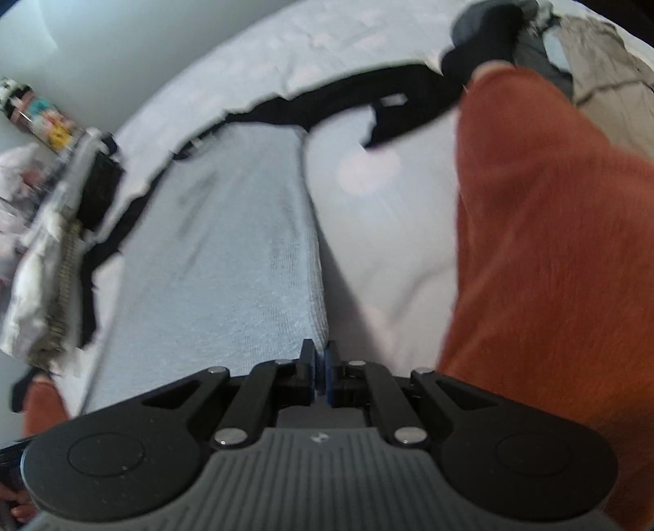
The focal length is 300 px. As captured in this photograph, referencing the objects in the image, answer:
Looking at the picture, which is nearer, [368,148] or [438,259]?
[438,259]

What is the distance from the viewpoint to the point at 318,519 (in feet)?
0.116

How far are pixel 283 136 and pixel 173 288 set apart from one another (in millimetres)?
266

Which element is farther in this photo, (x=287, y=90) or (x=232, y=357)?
(x=287, y=90)

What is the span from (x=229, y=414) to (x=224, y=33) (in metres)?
2.227

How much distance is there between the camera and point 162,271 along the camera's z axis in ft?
1.338

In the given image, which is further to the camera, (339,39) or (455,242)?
(339,39)

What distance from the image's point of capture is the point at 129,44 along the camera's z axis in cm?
130.3

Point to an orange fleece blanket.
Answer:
(551, 244)

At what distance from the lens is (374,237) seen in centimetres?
28.8

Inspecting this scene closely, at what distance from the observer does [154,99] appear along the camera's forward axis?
1.033 metres

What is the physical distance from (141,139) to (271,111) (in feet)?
2.071

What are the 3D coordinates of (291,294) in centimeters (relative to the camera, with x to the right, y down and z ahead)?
(-2.8, 1.9, 27.7)

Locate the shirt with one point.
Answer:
(229,253)

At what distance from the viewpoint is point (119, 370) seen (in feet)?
1.153

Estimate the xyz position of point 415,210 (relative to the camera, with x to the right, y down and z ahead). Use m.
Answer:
(0.089, -0.060, 0.281)

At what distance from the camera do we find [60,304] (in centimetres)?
46.1

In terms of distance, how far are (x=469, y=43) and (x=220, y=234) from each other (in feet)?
1.506

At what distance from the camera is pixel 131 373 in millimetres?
326
